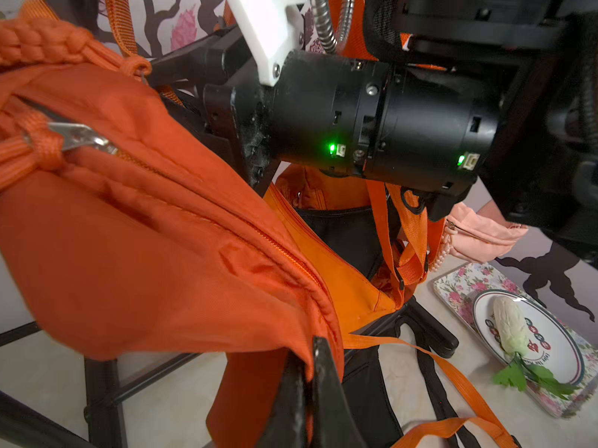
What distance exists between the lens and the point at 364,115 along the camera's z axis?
114 mm

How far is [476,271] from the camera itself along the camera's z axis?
0.686m

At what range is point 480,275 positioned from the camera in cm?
67.5

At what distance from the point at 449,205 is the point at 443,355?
1.603 ft

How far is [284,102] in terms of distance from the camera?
0.398 feet

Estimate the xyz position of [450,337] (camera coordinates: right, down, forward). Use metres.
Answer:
(0.302, 0.210, 0.498)

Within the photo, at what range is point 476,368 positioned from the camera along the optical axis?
491 millimetres

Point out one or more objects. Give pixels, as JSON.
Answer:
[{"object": "zippered orange fabric bag", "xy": [137, 251]}]

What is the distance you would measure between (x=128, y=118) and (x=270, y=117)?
6.1 cm

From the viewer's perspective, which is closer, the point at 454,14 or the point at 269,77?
the point at 454,14

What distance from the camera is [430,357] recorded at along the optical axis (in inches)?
19.66

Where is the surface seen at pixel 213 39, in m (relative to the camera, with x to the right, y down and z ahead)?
(-0.044, -0.089, 0.127)

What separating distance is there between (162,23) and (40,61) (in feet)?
1.325

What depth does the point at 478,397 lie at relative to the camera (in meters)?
0.449

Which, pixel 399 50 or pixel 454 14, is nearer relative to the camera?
pixel 454 14

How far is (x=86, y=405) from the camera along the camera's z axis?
0.402m

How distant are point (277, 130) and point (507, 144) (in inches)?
4.29

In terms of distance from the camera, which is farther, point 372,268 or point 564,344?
point 564,344
